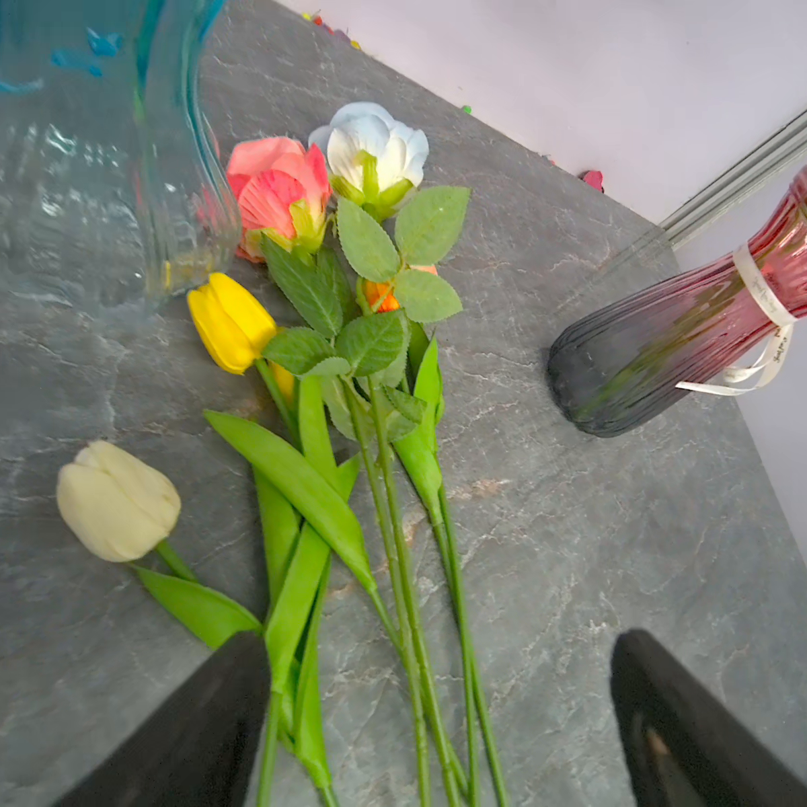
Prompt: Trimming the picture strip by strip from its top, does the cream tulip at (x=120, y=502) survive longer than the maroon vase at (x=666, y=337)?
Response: yes

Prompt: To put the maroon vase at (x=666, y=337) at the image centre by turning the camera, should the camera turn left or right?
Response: right

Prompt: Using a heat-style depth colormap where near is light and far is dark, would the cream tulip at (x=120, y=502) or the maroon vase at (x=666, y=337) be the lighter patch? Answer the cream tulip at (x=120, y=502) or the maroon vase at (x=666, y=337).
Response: the cream tulip

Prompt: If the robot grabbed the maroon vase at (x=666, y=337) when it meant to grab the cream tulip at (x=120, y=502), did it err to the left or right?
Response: right

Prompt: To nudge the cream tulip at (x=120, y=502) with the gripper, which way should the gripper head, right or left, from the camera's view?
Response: left

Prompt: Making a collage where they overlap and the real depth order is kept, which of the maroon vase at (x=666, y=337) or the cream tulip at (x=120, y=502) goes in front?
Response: the cream tulip

